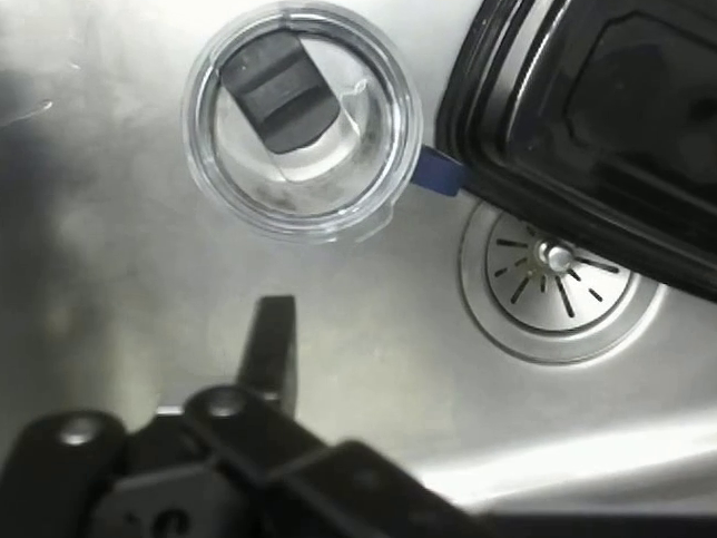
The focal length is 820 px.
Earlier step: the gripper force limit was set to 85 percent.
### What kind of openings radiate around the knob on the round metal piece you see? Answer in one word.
Slots

### Which is closer to the camera if you compare the drain seen at 567,291 and the dark slider seen at 280,90?
the dark slider

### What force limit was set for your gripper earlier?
The gripper force limit was set to 85 percent.

### Would you mind estimating how wide the dark slider seen at 280,90 is? (in centimetres) Don't use digits.
three centimetres

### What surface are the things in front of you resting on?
They are resting on the bottom of a shiny metal sink.

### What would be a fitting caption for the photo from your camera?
A clear round lid and a black plastic item lie in a metal sink beside the drain.

